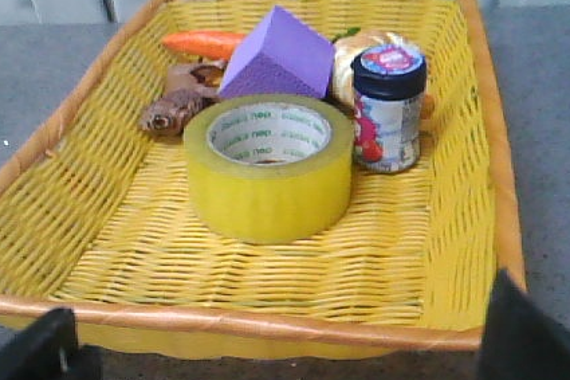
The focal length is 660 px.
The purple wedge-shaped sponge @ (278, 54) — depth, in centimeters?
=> 47.3 cm
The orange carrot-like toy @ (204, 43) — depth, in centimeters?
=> 56.4 cm
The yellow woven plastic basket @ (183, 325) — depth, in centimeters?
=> 28.9 cm
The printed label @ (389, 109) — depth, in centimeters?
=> 43.3 cm
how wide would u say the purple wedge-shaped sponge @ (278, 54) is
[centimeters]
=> 7.9 cm
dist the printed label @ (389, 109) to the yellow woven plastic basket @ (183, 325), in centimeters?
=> 21.4 cm
